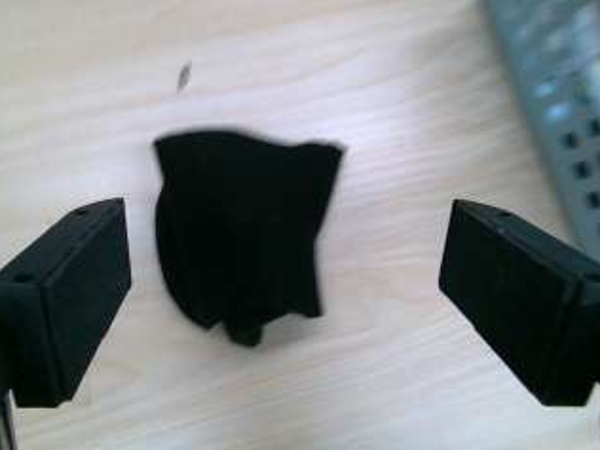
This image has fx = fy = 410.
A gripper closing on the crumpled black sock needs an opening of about 8 centimetres.
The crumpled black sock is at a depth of 20 centimetres.
